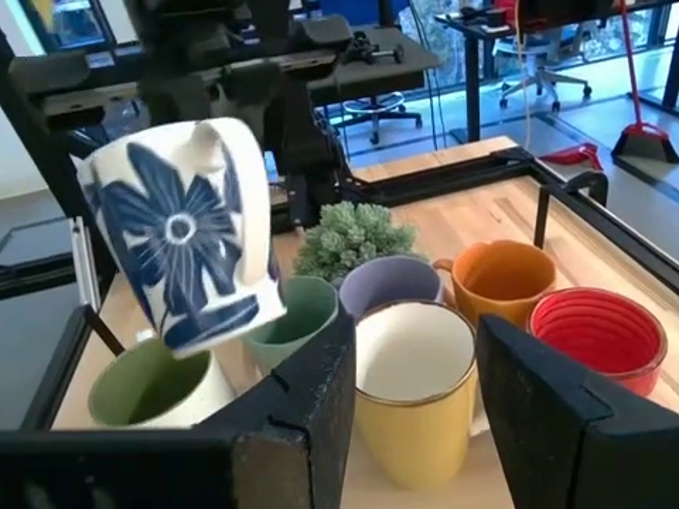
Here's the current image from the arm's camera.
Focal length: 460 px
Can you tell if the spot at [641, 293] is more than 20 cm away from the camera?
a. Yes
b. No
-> a
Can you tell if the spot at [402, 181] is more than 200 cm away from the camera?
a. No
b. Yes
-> a
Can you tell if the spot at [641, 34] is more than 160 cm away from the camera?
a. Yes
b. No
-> a
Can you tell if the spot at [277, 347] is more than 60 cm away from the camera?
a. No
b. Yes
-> a
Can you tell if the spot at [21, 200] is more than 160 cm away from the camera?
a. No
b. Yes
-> b
